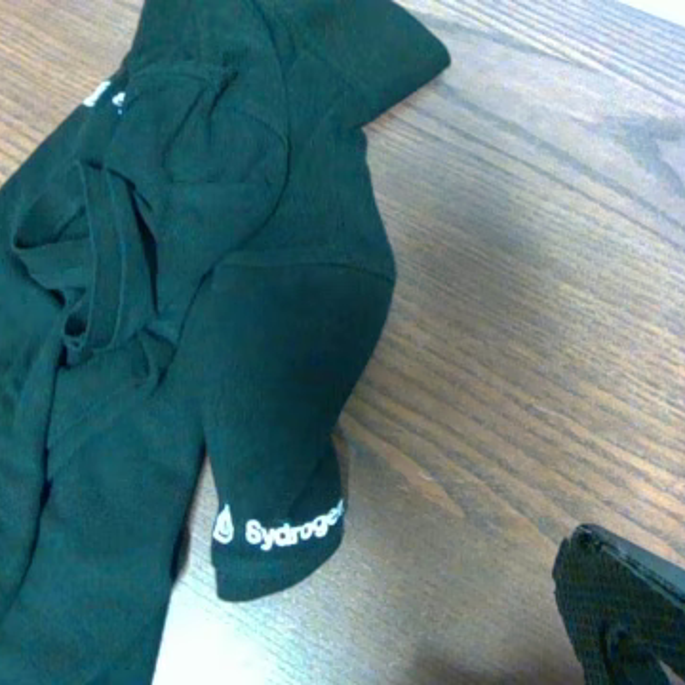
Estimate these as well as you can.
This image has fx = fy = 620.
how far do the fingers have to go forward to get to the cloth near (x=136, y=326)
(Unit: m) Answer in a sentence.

The along-axis distance from the fingertips to the cloth near (x=136, y=326) works out to 0.200 metres.

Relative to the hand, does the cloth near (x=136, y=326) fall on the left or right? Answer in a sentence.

The side of the gripper that the cloth near (x=136, y=326) is on is the left.

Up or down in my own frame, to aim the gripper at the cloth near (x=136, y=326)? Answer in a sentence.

In the end effector's frame, the vertical direction toward the cloth near (x=136, y=326) is down.

